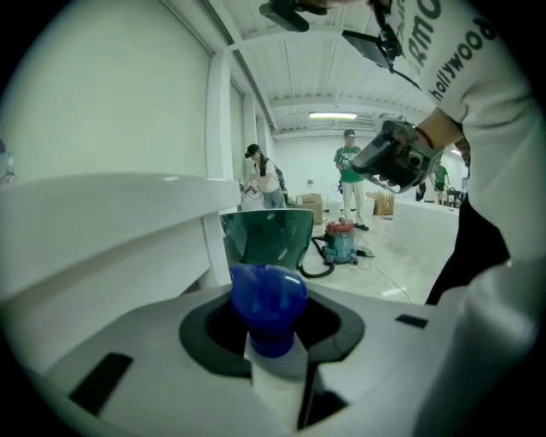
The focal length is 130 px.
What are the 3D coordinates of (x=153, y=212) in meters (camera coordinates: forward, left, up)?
(0.080, 0.092, 0.006)

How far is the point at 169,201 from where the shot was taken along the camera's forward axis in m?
0.09

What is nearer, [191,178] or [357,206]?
[191,178]

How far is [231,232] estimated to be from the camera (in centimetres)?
74.7

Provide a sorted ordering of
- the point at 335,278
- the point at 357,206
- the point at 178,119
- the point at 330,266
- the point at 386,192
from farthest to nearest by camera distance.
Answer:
the point at 386,192, the point at 357,206, the point at 330,266, the point at 335,278, the point at 178,119

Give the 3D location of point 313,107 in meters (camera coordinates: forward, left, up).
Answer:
(2.334, -1.000, 2.611)

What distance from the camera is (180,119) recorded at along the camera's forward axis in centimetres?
68.1

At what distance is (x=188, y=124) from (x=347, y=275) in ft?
6.16

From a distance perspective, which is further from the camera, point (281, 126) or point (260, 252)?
point (281, 126)

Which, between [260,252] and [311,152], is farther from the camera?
[311,152]

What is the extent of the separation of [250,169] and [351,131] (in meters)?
1.83

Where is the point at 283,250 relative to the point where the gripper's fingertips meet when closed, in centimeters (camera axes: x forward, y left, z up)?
(65.3, -7.1, -13.6)

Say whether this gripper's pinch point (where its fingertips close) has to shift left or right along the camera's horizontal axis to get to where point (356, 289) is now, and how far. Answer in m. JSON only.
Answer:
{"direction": "right", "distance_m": 0.675}

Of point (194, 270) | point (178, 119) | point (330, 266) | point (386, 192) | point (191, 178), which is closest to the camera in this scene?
point (191, 178)

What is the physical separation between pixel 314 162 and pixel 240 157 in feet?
9.22

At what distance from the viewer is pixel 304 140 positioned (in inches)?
142.02

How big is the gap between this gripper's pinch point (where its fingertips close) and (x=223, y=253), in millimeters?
164

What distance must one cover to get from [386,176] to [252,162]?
6.589 feet

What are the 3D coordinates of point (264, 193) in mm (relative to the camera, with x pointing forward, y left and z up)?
(1886, 87, 395)

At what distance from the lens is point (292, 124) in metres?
3.25

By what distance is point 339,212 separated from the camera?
129.80 inches

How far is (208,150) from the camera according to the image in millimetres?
1015

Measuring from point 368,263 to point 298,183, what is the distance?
3.29m

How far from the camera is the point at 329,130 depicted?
3098mm

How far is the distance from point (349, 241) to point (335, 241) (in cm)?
14.1

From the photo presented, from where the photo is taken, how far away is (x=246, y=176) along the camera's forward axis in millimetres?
2001

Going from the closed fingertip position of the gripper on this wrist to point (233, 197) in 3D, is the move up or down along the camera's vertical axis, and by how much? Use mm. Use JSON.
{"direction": "up", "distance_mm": 91}
